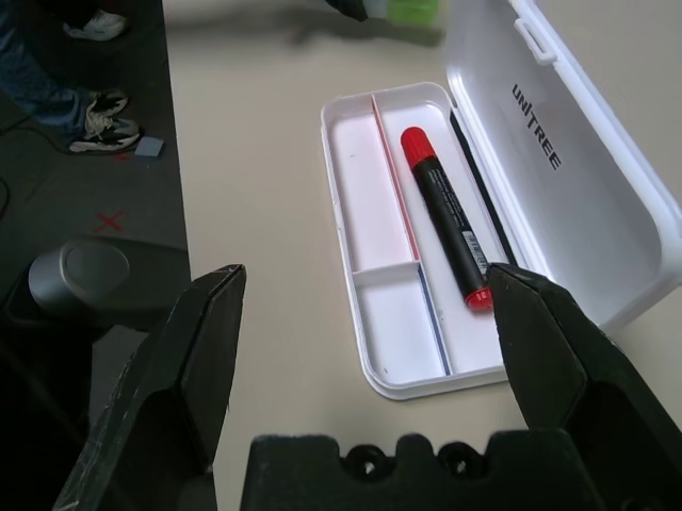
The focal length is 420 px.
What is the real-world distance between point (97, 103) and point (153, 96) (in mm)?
209

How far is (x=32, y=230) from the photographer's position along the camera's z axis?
4.051ft

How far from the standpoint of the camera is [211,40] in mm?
361

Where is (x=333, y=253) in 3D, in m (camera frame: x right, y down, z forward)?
(-0.001, 0.000, 0.240)

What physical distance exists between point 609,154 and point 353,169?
0.153 m

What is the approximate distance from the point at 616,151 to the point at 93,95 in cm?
156.6

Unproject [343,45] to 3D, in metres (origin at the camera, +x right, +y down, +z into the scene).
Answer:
(0.007, -0.170, 0.339)

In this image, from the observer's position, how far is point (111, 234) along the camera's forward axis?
1194 mm

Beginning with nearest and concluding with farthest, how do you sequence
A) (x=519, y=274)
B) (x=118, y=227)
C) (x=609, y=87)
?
(x=519, y=274) < (x=609, y=87) < (x=118, y=227)

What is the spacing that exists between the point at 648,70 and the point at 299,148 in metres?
0.245

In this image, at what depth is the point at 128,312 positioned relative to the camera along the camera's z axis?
41.5 centimetres

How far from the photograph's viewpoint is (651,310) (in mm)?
207

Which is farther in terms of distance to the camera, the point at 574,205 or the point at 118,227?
the point at 118,227

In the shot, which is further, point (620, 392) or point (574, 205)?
point (574, 205)

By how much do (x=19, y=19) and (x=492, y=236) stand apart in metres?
1.427

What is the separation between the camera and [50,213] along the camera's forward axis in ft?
4.140

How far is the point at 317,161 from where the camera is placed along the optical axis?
0.910 feet

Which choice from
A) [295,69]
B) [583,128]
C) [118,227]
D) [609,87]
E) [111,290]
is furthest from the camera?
[118,227]

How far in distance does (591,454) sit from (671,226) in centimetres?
7.5

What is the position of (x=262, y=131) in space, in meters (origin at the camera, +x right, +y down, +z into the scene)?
(-0.052, -0.087, 0.297)

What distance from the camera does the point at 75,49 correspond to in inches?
67.77

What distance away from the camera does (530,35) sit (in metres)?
0.163

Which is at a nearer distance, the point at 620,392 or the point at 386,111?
the point at 620,392
